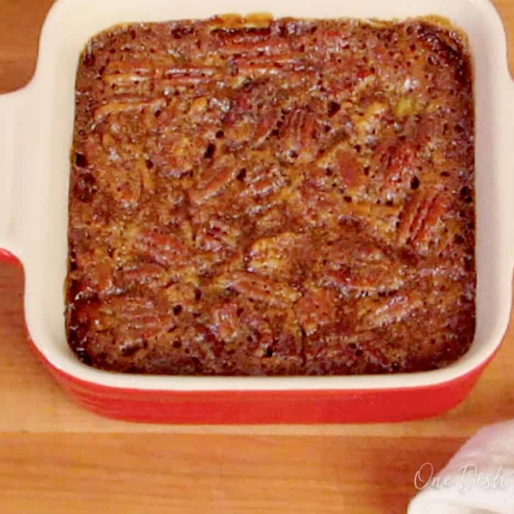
Work out how far the mini pecan pie at (272, 196) is from the camera's viewpoint. About 49.6 centimetres.
Range to the spot at (462, 270)? Roughly 48.7 centimetres from the viewpoint.
Work out how far the spot at (167, 115) is from the camera's viewpoint. Close to 50.6 centimetres.
How far off is the mini pecan pie at (272, 196) from the spot at (167, 115)? 4.2 centimetres
